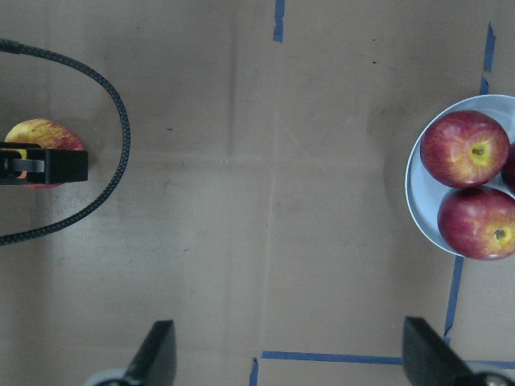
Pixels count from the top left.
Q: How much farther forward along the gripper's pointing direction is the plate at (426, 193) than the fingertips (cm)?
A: 26.8 cm
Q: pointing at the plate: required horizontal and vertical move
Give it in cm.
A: 17.5 cm right, 3.1 cm up
